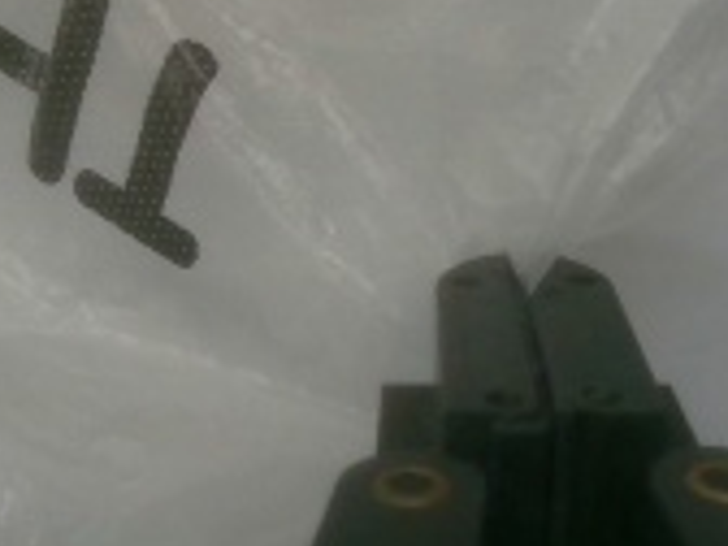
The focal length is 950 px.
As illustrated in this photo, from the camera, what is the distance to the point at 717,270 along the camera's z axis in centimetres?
13.3

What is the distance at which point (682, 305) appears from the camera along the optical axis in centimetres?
13.2

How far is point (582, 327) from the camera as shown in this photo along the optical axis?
0.089 m

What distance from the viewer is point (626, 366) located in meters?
0.082

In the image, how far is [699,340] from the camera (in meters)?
0.130

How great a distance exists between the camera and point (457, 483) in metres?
0.070
